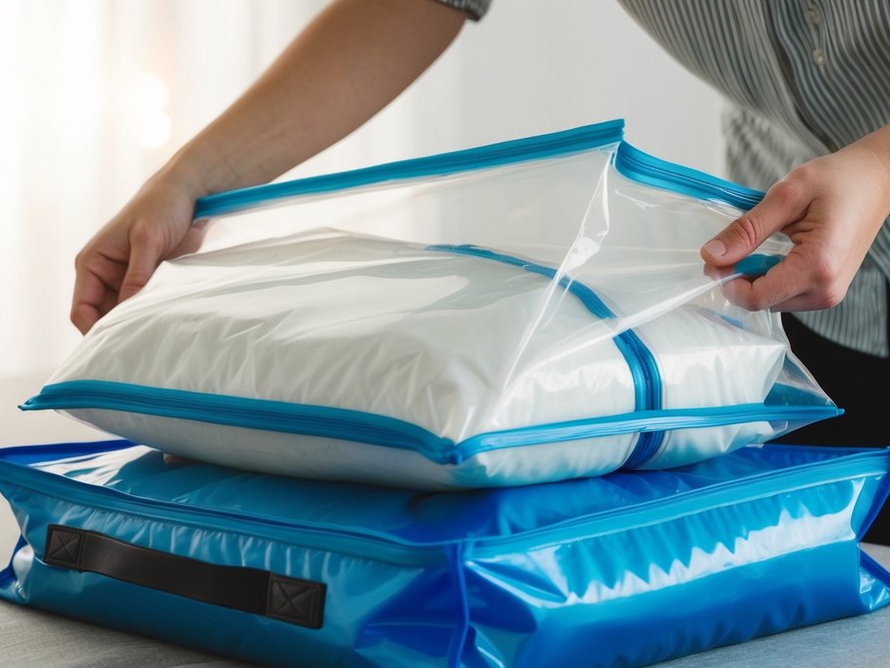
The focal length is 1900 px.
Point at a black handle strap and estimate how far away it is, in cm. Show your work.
Location: (187, 576)
Endpoints: (47, 543), (322, 609)
Size in the image = sqrt((322 - 47)^2 + (609 - 543)^2) = 283 px
Physical size: about 18.7 cm
Depth = focal length * physical size / size in the image = 1900 * 18.7 / 283 = 125.5 cm
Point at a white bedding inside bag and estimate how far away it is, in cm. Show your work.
Location: (449, 331)
Endpoints: (66, 360), (773, 319)
Size in the image = sqrt((773 - 66)^2 + (360 - 319)^2) = 708 px
Physical size: about 47.9 cm
Depth = focal length * physical size / size in the image = 1900 * 47.9 / 708 = 128.5 cm
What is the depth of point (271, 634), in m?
1.222
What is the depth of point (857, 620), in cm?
136.5
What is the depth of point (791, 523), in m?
1.310
